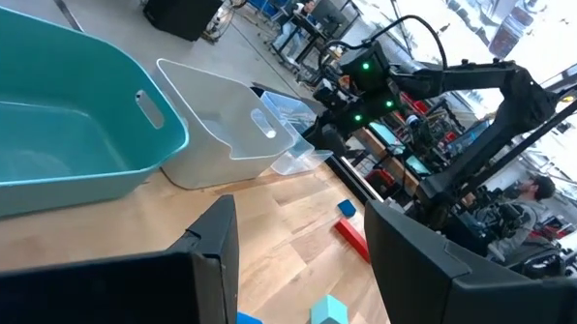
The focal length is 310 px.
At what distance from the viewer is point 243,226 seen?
0.375 meters

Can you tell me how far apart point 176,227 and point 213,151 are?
0.082 metres

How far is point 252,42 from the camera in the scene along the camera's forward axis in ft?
16.170

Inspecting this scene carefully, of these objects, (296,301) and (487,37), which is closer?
(296,301)

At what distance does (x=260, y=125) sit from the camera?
508 mm

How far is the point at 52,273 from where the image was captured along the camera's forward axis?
39mm

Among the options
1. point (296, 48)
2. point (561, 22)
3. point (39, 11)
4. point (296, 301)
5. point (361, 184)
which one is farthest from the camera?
point (296, 48)

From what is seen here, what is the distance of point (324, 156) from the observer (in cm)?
64.8

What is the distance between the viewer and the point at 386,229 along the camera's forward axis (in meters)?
0.084

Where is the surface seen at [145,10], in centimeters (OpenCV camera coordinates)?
(-138.9, -148.2, 306.7)

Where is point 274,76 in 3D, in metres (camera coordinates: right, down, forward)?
(-0.205, -1.273, 4.689)

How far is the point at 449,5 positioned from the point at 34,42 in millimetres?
4650

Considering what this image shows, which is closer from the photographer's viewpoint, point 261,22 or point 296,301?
point 296,301

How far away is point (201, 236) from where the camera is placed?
7.2cm

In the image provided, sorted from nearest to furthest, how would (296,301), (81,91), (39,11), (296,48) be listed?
(81,91) → (296,301) → (39,11) → (296,48)

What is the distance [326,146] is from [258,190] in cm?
22.6

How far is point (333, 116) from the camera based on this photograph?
62.3 centimetres

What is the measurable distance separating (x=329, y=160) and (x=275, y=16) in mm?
4419

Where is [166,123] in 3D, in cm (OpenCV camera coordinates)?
(-11.4, -3.6, 29.4)

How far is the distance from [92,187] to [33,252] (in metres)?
0.053

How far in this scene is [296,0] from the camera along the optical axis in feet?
14.555

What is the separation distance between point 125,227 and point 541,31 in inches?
182.88

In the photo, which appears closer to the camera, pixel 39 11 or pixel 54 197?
pixel 54 197
